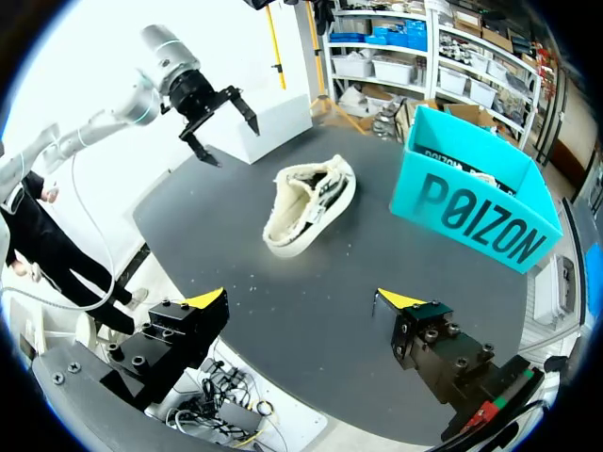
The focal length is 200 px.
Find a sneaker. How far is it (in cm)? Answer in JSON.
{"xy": [315, 192], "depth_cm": 32.9}
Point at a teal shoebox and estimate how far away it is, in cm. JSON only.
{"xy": [431, 202], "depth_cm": 30.6}
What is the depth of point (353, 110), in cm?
221.1
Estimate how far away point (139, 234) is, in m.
1.246
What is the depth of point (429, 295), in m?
0.274
